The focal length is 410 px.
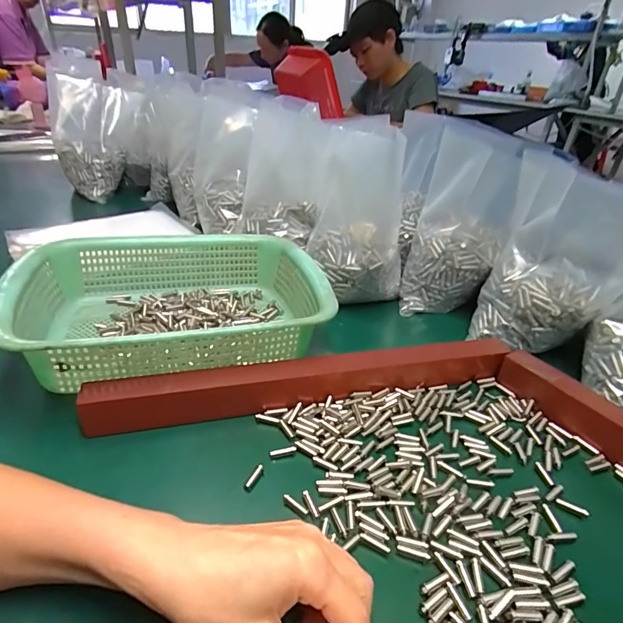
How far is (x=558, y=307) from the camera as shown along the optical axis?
16.58 inches

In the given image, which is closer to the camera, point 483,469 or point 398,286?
point 483,469

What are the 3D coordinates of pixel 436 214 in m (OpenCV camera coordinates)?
(0.162, -0.125, 0.534)

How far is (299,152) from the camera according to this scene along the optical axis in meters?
0.522

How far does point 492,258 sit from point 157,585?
473 millimetres

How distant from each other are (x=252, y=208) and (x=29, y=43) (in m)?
1.771

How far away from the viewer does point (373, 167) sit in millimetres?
531

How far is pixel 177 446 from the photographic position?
13.10 inches

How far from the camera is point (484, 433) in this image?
36.6 cm

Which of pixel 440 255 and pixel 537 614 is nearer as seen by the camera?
pixel 537 614

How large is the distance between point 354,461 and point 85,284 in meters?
0.371

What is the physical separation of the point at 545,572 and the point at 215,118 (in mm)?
690

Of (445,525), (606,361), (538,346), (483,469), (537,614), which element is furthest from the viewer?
(538,346)

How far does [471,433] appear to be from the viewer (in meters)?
0.368

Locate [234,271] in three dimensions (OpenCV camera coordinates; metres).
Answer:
(-0.101, -0.052, 0.544)

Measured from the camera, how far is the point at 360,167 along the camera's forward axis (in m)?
0.528

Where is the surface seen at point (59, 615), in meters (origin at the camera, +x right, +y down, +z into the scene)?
(-0.139, 0.167, 0.227)

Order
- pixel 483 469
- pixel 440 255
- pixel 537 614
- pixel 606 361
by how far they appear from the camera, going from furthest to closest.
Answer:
pixel 440 255 > pixel 606 361 > pixel 483 469 > pixel 537 614

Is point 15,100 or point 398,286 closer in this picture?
point 398,286

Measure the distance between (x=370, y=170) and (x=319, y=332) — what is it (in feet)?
0.727

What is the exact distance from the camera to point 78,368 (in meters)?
0.333

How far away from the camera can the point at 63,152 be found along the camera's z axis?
32.05 inches

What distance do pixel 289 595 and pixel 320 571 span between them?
0.018 meters
